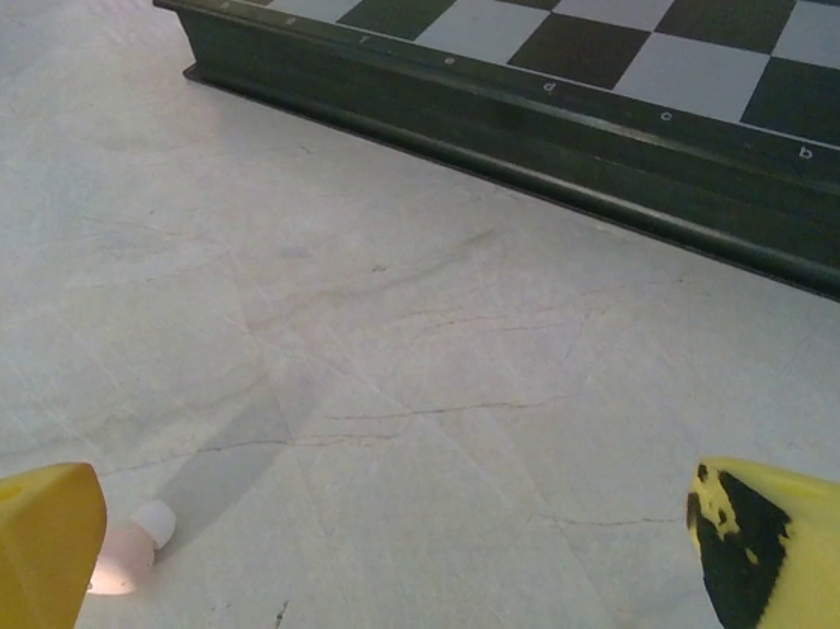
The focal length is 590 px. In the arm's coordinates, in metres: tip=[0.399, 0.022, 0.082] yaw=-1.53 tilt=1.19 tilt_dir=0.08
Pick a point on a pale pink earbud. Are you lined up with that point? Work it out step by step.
Pale pink earbud: pixel (136, 539)
Spot straight below the gripper: (421, 600)
Offset right in the image ≈ -0.074 m
Offset up in the image ≈ 0.014 m
Image right, in the arm's axes = (cos(yaw), sin(yaw)) = (cos(-1.53), sin(-1.53)) = (0.041, -0.999)
Image up, in the arm's axes = (-sin(yaw), cos(yaw)) = (0.999, 0.041)
Move = offset right × image right + offset up × image up = -0.074 × (0.041, -0.999) + 0.014 × (0.999, 0.041) = (0.011, 0.074) m
Target = tip + move = (0.399, 0.022) + (0.011, 0.074) = (0.410, 0.096) m
Distance to move = √(0.011² + 0.074²) = 0.075 m
Lined up (within 0.02 m)? 0.075 ≥ 0.02, so no
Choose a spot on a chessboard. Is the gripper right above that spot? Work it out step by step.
Chessboard: pixel (587, 27)
Spot straight below the gripper: (421, 600)
Offset right in the image ≈ 0.074 m
Offset up in the image ≈ 0.183 m
Image right, in the arm's axes = (cos(yaw), sin(yaw)) = (cos(-1.53), sin(-1.53)) = (0.041, -0.999)
Image up, in the arm's axes = (-sin(yaw), cos(yaw)) = (0.999, 0.041)
Move = offset right × image right + offset up × image up = 0.074 × (0.041, -0.999) + 0.183 × (0.999, 0.041) = (0.186, -0.066) m
Target = tip + move = (0.399, 0.022) + (0.186, -0.066) = (0.585, -0.044) m
Distance to move = √(0.186² + (-0.066)²) = 0.197 m
Lined up (within 0.02 m)? 0.197 ≥ 0.02, so no
